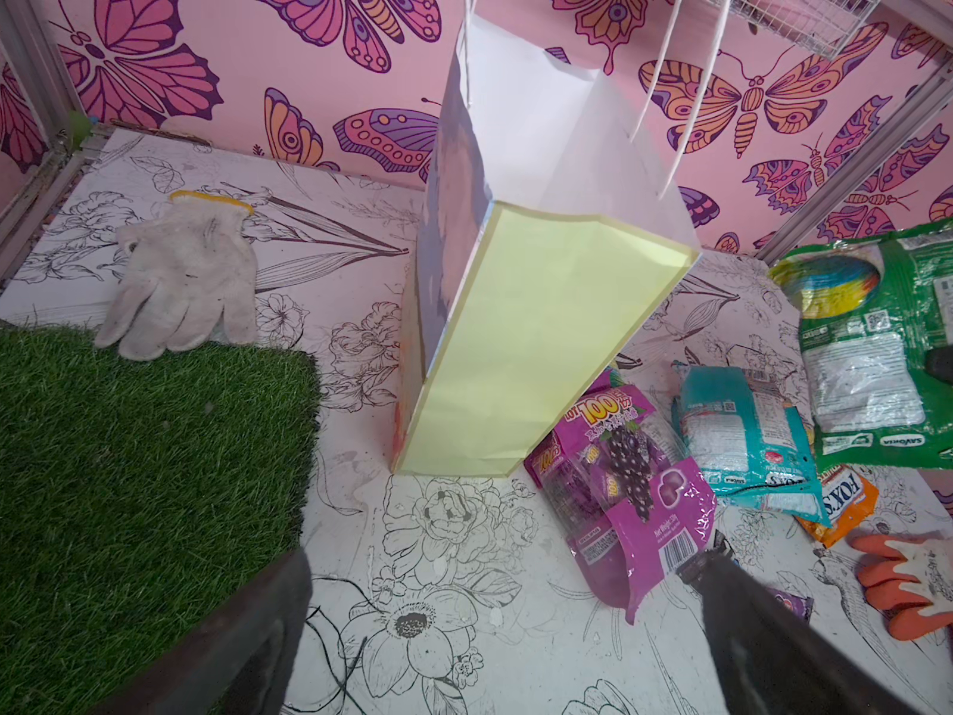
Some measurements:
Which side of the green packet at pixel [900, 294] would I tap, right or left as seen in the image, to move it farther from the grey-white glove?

Left.

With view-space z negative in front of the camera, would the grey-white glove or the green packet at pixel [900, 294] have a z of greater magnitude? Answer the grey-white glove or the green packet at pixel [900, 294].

The grey-white glove.

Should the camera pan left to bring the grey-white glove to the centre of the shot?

Yes.

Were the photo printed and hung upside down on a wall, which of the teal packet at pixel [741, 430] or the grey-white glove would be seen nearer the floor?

The grey-white glove.

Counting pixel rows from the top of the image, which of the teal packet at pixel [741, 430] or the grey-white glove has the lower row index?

The grey-white glove.

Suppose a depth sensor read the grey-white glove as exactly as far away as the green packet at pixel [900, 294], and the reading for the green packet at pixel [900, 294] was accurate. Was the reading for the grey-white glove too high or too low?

Too low.

